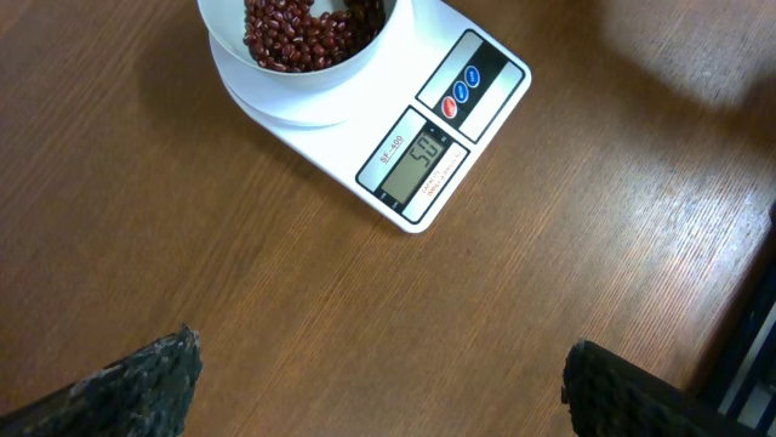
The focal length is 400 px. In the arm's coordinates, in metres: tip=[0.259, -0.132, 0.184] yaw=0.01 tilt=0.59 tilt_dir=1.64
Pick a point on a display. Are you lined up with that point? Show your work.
Display: pixel (424, 153)
Where the gripper would land: (398, 300)
Gap right in the picture ~ 0.018 m
Gap up in the picture ~ 0.105 m
Picture right, in the arm's axes = (cos(yaw), sin(yaw)) = (cos(0.01), sin(0.01)) = (1.000, 0.010)
Picture up, in the arm's axes = (-sin(yaw), cos(yaw)) = (-0.010, 1.000)
Move = gap right * picture right + gap up * picture up = 0.018 * (1.000, 0.010) + 0.105 * (-0.010, 1.000) = (0.017, 0.105) m
Goal = tip + move = (0.259, -0.132) + (0.017, 0.105) = (0.276, -0.027) m
Distance to move = sqrt(0.017**2 + 0.105**2) = 0.106 m
Lined up (within 0.02 m)? 0.106 >= 0.02, so no
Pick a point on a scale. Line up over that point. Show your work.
Scale: pixel (394, 131)
Where the gripper would land: (398, 300)
Gap right in the picture ~ -0.003 m
Gap up in the picture ~ 0.120 m
Picture right, in the arm's axes = (cos(yaw), sin(yaw)) = (cos(0.01), sin(0.01)) = (1.000, 0.010)
Picture up, in the arm's axes = (-sin(yaw), cos(yaw)) = (-0.010, 1.000)
Move = gap right * picture right + gap up * picture up = -0.003 * (1.000, 0.010) + 0.120 * (-0.010, 1.000) = (-0.004, 0.120) m
Goal = tip + move = (0.259, -0.132) + (-0.004, 0.120) = (0.255, -0.012) m
Distance to move = sqrt((-0.004)**2 + 0.120**2) = 0.120 m
Lined up before moving (within 0.02 m)? 0.120 >= 0.02, so no
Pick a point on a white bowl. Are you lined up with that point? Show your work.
White bowl: pixel (332, 77)
Where the gripper would land: (398, 300)
Gap right in the picture ~ -0.040 m
Gap up in the picture ~ 0.137 m
Picture right, in the arm's axes = (cos(yaw), sin(yaw)) = (cos(0.01), sin(0.01)) = (1.000, 0.010)
Picture up, in the arm's axes = (-sin(yaw), cos(yaw)) = (-0.010, 1.000)
Move = gap right * picture right + gap up * picture up = -0.040 * (1.000, 0.010) + 0.137 * (-0.010, 1.000) = (-0.041, 0.137) m
Goal = tip + move = (0.259, -0.132) + (-0.041, 0.137) = (0.218, 0.005) m
Distance to move = sqrt((-0.041)**2 + 0.137**2) = 0.143 m
Lined up (within 0.02 m)? 0.143 >= 0.02, so no
